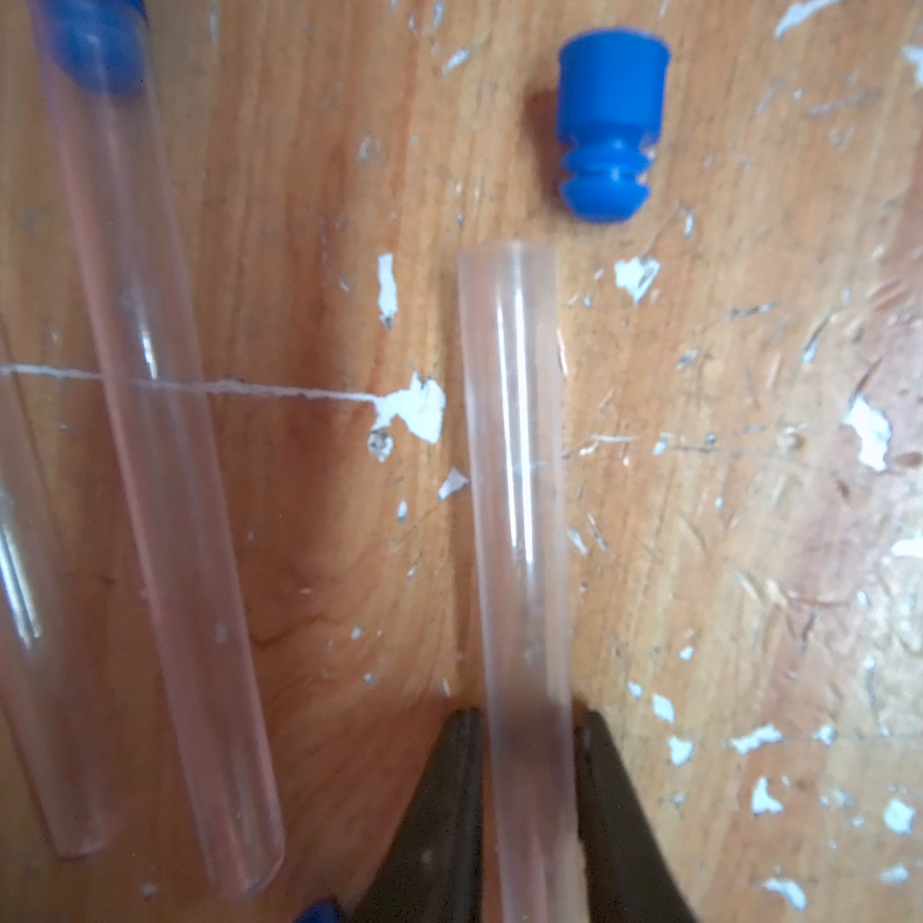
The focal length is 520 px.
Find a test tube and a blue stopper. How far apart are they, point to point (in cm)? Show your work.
Test tube: at (496, 331), depth ~ 8.4 cm
Blue stopper: at (614, 62), depth ~ 7.0 cm
Difference in the image plane ~ 3.6 cm
Depth difference = 8.4 - 7.0 = 1.4 cm
Total distance = sqrt(difference in the image plane**2 + depth difference**2) = sqrt(3.6**2 + 1.4**2) = 3.9 cm
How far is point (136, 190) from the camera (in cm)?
9.3
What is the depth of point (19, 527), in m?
0.106
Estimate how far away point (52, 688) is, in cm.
11.0
